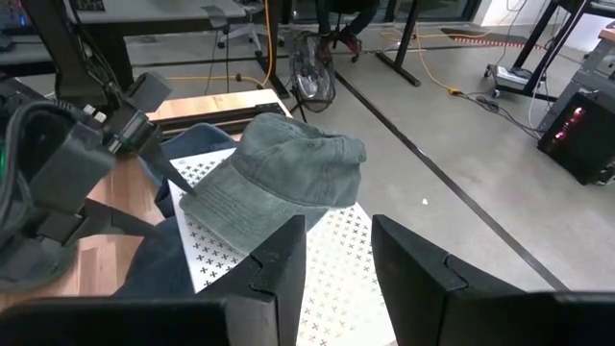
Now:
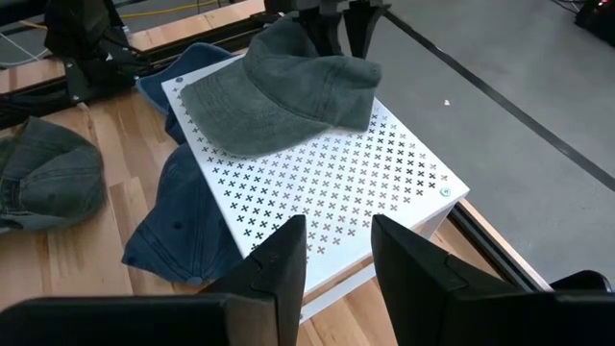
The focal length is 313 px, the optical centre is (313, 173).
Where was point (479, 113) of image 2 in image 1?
[453, 215]
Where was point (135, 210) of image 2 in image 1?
[102, 280]
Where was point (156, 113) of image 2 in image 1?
[149, 182]
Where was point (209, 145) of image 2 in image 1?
[198, 231]
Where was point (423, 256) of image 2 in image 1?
on the gripper
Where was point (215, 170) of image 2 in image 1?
[199, 258]
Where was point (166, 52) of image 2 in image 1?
[173, 125]
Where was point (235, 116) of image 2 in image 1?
[229, 209]
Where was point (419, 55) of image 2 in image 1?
[401, 153]
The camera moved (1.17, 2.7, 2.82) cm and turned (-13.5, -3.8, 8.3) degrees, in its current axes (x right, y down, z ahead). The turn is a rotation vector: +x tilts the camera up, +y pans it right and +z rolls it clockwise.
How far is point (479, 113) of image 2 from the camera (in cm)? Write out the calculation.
In image 1: (453, 215)
Lens distortion: small
With the camera's turn undone = (453, 215) rotated by (13.5, 3.8, -8.3) degrees = (479, 118)
Shift in y = 118 − 113 = 5 px, too small to triangulate
Estimated depth ≈ 169.2 cm
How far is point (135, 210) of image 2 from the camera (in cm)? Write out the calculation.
In image 1: (102, 280)
Lens distortion: small
With the camera's turn undone = (102, 280) rotated by (13.5, 3.8, -8.3) degrees = (153, 225)
Shift in x = 153 − 135 = 18 px
Pixels from centre = 153 − 313 = -160 px
Depth = (focal length × move right − pixels from centre × move ahead) / shift = (313 × 1.17 − (-160) × 2.82) / 18 = (366.21 − (-451.2)) / 18 = 817.41 / 18 = 45.4 cm
